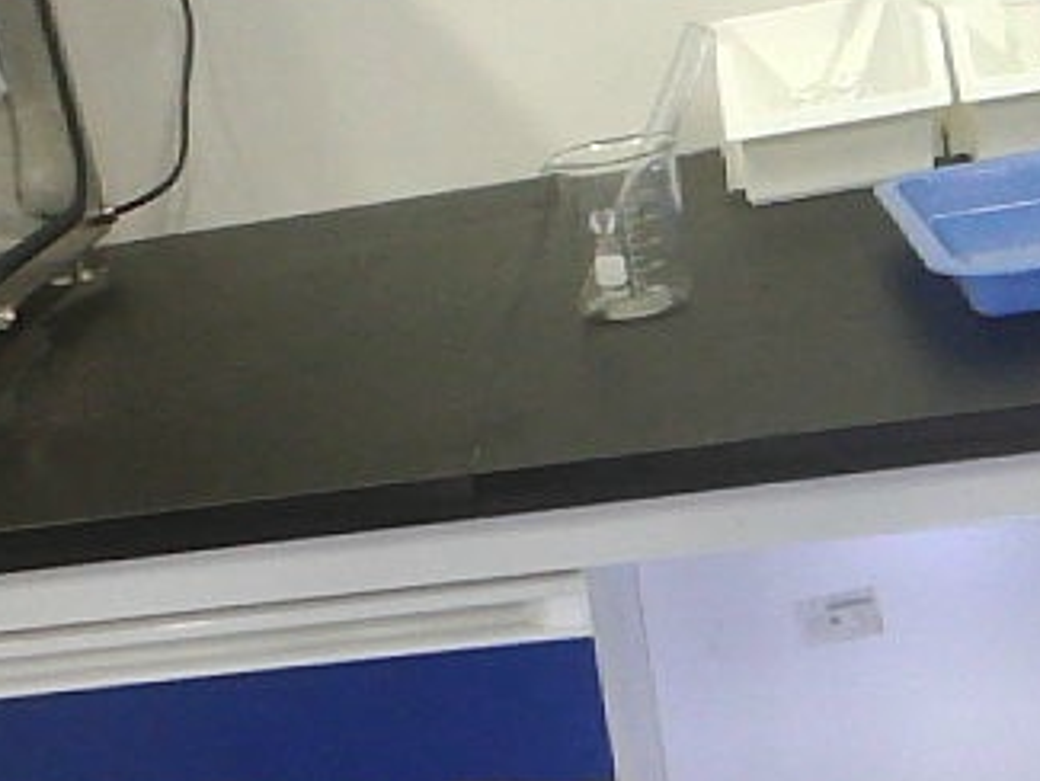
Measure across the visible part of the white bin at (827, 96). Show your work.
Real size: about 15.4 cm
Endpoints: (722, 116), (946, 75)
Size in pixels = sqrt((946 - 722)^2 + (116 - 75)^2) = 228 px
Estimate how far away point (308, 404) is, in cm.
92.4
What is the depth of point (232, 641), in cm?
84.2
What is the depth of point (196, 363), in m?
1.057
